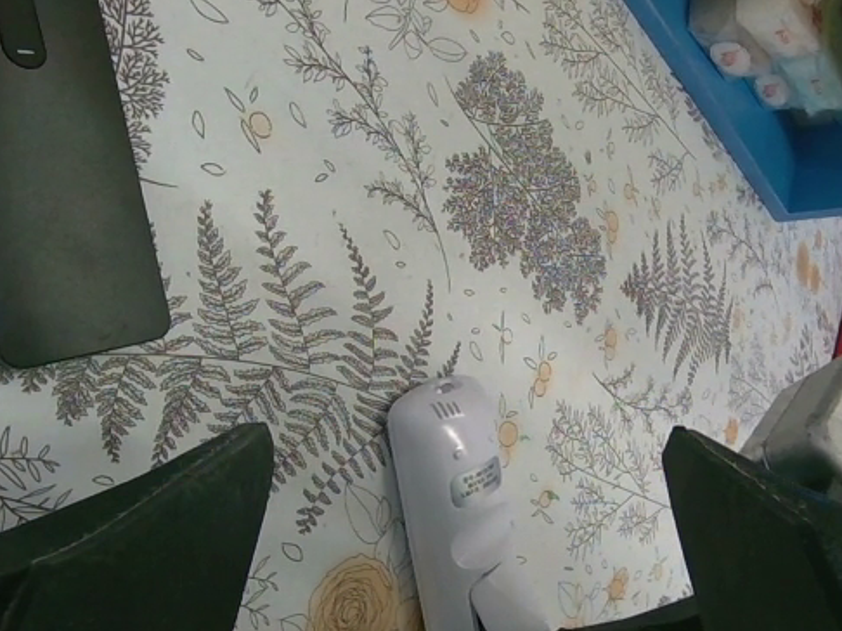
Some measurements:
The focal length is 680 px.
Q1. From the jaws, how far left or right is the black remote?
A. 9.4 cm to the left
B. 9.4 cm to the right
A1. A

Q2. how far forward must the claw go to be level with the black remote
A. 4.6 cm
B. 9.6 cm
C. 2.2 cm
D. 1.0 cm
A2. A

